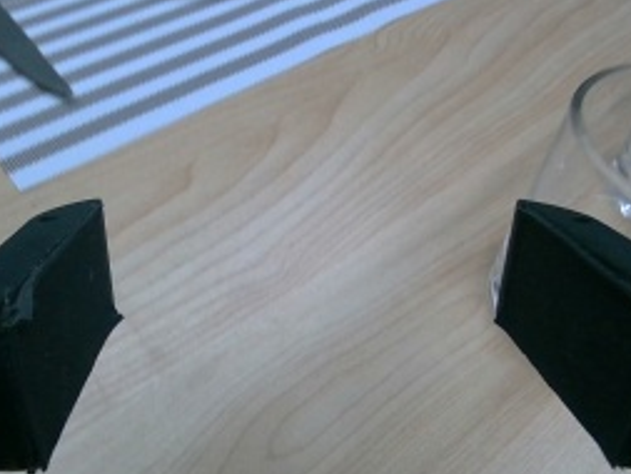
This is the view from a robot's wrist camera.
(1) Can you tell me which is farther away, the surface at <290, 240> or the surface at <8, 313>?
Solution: The surface at <290, 240>
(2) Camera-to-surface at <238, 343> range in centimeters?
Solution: 19.9 cm
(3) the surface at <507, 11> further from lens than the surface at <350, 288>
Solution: Yes
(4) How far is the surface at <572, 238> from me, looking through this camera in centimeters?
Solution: 9.0 cm
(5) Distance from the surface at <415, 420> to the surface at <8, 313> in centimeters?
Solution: 15.1 cm
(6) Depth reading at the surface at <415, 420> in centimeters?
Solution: 18.7 cm
